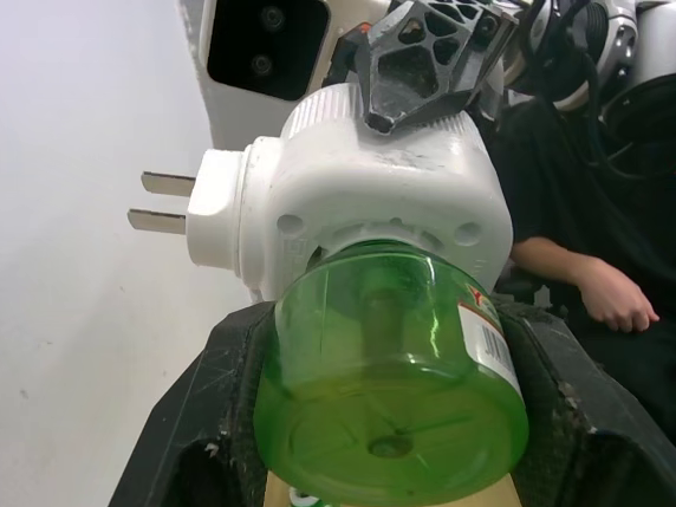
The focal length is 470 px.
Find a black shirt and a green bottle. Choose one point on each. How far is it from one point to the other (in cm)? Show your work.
Black shirt: pixel (654, 229), depth: about 86.2 cm
Green bottle: pixel (391, 407), depth: about 6.7 cm
Difference in the image plane: about 59.7 cm
Depth difference = 86.2 - 6.7 = 79.5 cm
Total distance = sqrt(difference in the image plane^2 + depth difference^2) = sqrt(59.7^2 + 79.5^2) = 99.4 cm
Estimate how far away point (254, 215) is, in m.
0.10
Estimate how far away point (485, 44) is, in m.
0.10
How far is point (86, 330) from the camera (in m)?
0.30
